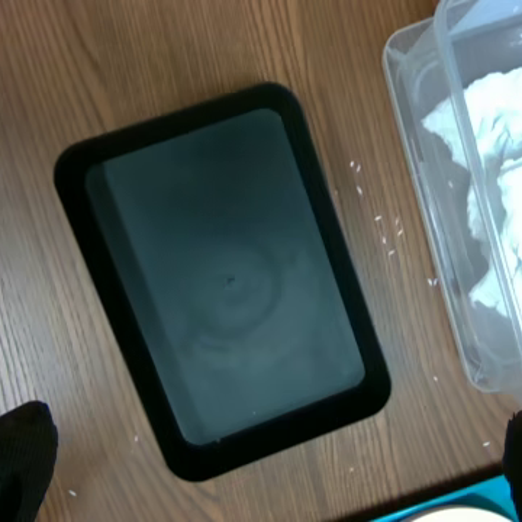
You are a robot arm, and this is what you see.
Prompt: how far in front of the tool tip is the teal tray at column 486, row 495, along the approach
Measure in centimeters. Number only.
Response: 22

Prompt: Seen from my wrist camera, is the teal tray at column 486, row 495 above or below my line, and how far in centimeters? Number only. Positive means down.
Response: +31

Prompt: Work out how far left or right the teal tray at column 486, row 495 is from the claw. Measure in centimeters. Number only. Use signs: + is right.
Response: +19

